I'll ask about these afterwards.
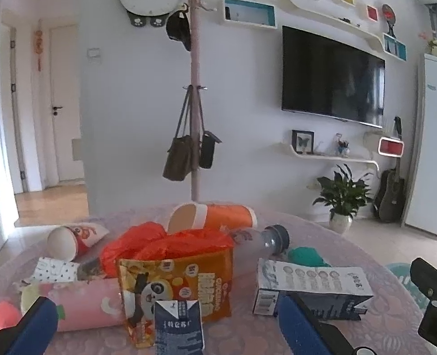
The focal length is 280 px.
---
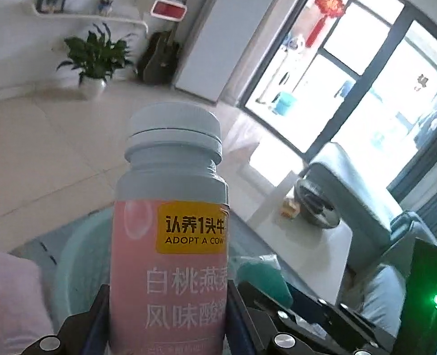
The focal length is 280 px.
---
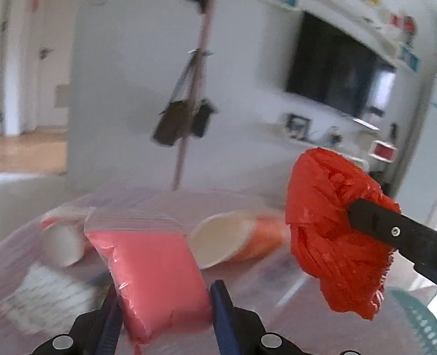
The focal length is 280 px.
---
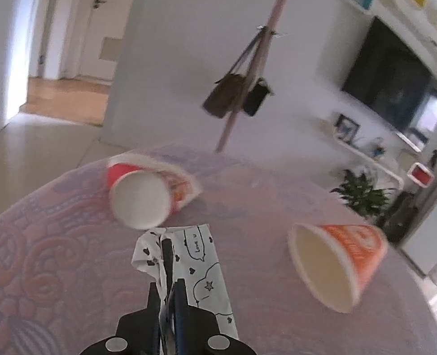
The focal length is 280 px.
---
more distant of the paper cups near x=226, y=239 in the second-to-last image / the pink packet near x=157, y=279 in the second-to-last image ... the paper cups
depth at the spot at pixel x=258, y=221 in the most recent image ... 12 inches
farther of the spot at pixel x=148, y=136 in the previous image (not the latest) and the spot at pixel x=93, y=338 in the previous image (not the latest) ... the spot at pixel x=148, y=136 in the previous image (not the latest)
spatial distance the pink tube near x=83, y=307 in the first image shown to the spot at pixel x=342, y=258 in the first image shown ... 14 inches
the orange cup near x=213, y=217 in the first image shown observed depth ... 14 inches
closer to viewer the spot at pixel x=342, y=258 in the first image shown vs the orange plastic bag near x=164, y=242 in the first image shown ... the orange plastic bag near x=164, y=242 in the first image shown
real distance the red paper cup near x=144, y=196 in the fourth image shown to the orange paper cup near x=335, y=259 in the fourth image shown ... 7 inches
